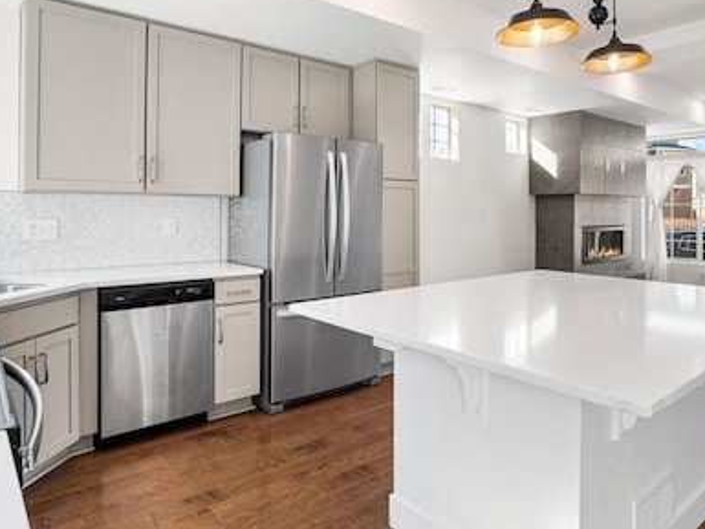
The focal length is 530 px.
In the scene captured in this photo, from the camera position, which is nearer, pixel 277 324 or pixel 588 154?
pixel 277 324

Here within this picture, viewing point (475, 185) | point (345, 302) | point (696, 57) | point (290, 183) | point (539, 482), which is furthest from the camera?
point (475, 185)

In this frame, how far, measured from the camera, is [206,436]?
3.08 m

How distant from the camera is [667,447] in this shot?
194 cm

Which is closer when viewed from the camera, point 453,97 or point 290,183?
point 290,183

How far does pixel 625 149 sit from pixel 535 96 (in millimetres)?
2214

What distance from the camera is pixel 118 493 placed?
2.49 meters

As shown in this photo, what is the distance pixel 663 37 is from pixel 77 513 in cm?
471

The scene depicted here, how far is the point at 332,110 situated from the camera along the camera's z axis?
3798mm

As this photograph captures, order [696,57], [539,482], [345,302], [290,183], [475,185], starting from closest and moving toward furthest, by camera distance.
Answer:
[539,482] → [345,302] → [290,183] → [696,57] → [475,185]

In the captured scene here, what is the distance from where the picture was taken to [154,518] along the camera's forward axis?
2283 millimetres

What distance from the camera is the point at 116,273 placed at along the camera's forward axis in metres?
3.10

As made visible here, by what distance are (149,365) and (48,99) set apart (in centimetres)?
149

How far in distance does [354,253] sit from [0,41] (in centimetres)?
234

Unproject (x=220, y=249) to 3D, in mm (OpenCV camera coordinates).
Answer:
(-905, -113, 3728)

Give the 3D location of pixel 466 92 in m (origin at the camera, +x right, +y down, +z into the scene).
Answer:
(1.02, -1.55, 4.62)

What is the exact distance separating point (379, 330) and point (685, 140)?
7277 mm

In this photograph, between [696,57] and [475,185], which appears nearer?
[696,57]

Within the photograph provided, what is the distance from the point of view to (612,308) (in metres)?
1.98

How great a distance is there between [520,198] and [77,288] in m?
4.70

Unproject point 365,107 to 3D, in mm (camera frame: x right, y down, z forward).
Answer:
(96, -1145, 3771)

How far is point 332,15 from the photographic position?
2.81 m

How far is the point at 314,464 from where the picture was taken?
274 centimetres
